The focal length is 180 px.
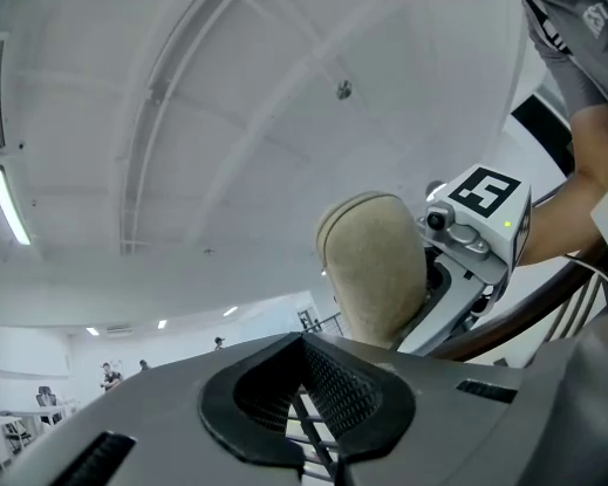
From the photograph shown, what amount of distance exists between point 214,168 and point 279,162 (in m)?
1.093

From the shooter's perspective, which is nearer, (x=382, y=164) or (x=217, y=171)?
(x=217, y=171)

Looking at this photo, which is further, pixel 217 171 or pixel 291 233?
pixel 291 233

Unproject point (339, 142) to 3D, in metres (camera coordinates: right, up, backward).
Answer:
(0.660, 1.875, -3.022)

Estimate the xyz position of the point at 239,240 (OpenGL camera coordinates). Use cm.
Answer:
(-167.1, 6.3, -443.8)

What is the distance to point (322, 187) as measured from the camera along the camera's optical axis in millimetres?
3993

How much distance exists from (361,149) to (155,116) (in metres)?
3.503

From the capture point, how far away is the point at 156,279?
2.902 m

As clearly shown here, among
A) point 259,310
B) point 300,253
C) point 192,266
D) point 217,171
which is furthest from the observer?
point 259,310

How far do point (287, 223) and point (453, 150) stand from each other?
4.914 m

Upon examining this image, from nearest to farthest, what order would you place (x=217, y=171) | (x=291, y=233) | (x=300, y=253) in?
(x=217, y=171), (x=291, y=233), (x=300, y=253)

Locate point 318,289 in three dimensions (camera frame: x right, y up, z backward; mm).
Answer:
(557, -1838, -6801)

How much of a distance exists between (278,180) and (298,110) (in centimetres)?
136.3

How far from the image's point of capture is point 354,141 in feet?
10.171

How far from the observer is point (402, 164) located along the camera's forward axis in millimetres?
4095

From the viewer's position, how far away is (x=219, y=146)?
7.331 ft

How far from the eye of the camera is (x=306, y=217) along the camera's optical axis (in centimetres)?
472.7

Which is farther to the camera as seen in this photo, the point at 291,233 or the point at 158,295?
the point at 291,233

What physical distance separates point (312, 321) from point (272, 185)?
5.258 meters

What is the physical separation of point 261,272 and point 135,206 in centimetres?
356.6

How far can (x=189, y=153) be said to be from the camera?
2.079m

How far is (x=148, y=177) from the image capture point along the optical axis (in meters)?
1.978

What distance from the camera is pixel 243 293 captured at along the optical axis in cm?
428.2
